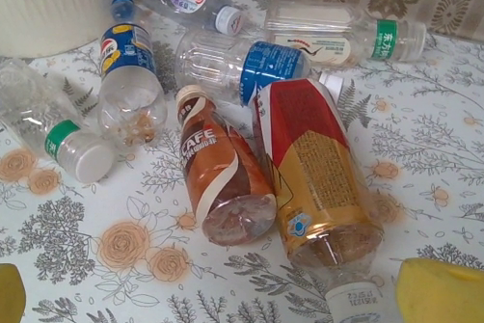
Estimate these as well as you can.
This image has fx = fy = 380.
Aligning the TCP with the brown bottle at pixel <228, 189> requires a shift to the right.
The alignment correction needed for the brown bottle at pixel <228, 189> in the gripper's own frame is 2 cm right and 7 cm down.
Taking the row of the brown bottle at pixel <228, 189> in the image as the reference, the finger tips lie below it.
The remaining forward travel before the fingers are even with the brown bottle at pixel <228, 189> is 14 cm.
